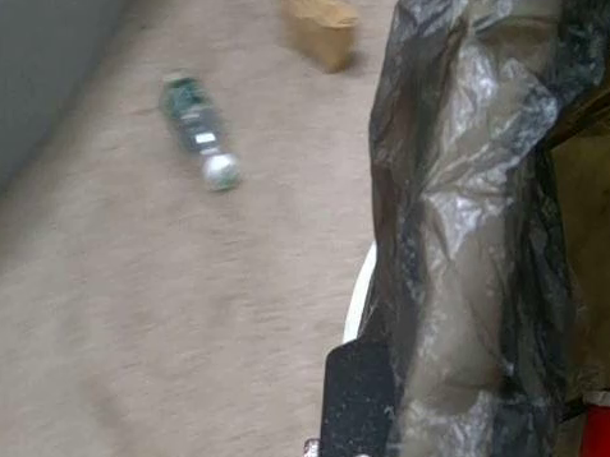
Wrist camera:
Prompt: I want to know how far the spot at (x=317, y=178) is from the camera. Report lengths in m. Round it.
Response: 0.86 m.

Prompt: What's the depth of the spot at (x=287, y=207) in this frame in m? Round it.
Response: 0.84 m.

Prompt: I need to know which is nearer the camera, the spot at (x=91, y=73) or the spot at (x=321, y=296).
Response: The spot at (x=321, y=296).

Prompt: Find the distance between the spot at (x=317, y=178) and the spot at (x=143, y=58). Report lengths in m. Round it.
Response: 0.40 m.

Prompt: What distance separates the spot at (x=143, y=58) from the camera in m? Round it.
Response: 1.09 m.

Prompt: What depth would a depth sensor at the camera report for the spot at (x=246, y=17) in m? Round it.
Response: 1.14 m.

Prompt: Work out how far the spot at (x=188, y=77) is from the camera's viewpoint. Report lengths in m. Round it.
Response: 1.04 m.

